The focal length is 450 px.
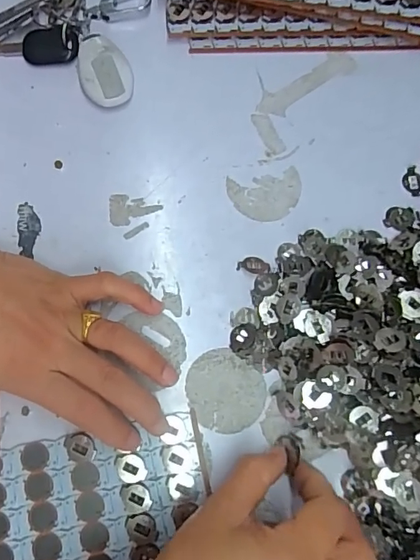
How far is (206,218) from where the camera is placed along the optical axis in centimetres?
32.9

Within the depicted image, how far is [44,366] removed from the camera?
26.1 centimetres

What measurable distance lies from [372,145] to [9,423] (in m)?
0.327

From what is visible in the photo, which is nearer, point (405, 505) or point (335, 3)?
point (405, 505)

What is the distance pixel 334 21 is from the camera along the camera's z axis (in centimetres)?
34.7

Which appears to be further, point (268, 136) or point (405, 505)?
point (268, 136)

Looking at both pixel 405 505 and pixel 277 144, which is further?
pixel 277 144

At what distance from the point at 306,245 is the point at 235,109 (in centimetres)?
11.5

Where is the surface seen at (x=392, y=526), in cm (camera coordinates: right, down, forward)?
(11.0, 15.1, 30.9)

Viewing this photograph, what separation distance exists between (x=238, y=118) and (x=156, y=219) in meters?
0.101

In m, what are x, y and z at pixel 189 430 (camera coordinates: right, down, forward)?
(-0.015, 0.098, 0.307)

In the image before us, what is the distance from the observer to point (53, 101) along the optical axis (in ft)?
1.061

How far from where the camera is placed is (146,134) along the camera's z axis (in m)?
0.328

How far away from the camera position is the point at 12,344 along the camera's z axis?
0.257 metres

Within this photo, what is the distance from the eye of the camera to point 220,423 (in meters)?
0.313

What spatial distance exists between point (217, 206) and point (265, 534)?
0.670 feet

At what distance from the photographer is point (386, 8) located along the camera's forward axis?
1.128 ft

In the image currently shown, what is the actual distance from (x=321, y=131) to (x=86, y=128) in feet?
0.579

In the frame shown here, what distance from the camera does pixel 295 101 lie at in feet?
1.145

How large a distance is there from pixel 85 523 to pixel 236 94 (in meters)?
0.317

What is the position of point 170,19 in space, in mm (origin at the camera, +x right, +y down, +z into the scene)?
(-31, -201, 333)
